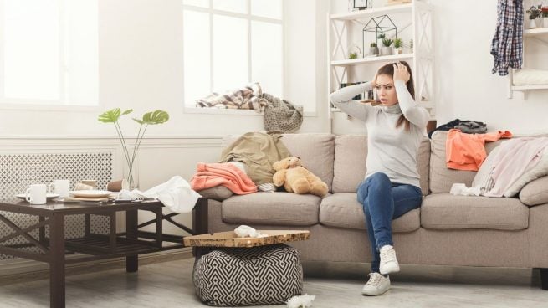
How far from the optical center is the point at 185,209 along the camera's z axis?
370cm

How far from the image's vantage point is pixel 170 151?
468 centimetres

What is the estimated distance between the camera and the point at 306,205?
383 centimetres

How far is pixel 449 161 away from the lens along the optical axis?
417 centimetres

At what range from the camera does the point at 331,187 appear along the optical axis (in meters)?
4.41

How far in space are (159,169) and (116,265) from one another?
65cm

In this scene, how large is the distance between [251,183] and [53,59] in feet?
4.79

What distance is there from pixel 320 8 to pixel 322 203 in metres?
2.36

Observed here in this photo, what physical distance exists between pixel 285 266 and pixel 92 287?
1102 millimetres

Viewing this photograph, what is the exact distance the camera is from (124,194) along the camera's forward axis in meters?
3.60

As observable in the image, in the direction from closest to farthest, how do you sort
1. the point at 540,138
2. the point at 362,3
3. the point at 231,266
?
the point at 231,266 → the point at 540,138 → the point at 362,3

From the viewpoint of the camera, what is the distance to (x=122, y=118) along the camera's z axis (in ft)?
14.7

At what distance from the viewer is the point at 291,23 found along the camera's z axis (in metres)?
5.82

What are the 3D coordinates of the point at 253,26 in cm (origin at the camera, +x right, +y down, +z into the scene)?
(-16, -100, 574)

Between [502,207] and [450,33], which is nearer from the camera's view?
[502,207]

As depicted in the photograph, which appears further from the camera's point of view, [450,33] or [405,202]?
[450,33]

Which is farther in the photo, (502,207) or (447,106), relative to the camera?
(447,106)

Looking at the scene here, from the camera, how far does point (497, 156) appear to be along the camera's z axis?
12.9 feet

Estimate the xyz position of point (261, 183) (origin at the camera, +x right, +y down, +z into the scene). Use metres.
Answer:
(-0.07, 0.17, 4.26)

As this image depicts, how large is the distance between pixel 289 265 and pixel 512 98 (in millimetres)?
2449

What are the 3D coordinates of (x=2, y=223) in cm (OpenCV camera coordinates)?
(-144, 37, 391)

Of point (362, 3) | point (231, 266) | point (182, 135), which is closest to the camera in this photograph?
point (231, 266)

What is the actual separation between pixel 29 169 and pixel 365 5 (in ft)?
9.30
